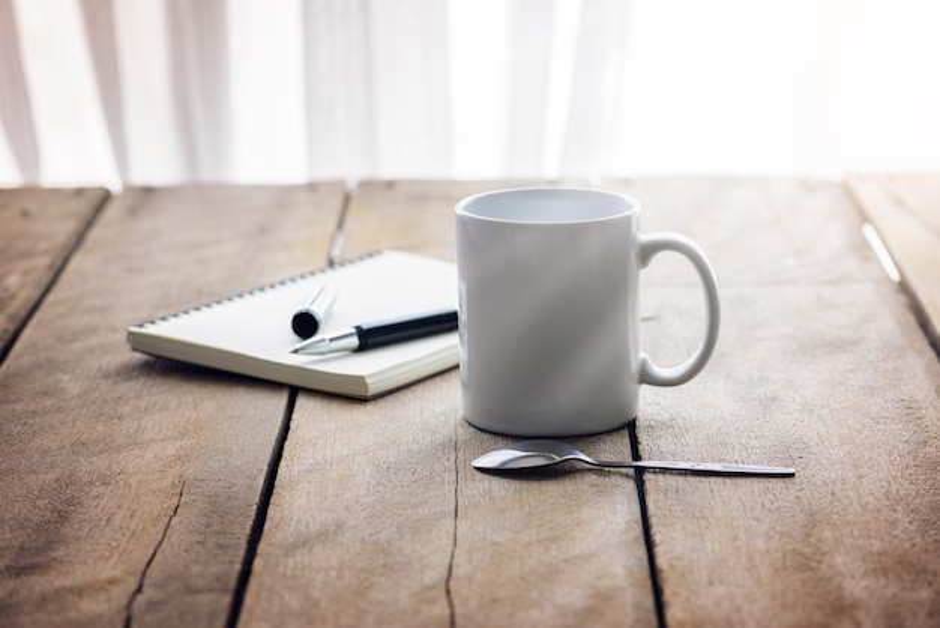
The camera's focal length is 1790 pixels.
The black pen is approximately 1.2 cm in width.
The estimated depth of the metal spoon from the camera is 72.8 cm.
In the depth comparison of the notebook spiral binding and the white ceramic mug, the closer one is the white ceramic mug.
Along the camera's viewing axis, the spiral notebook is 85.5 cm out.
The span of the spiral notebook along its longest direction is 15.6 cm.
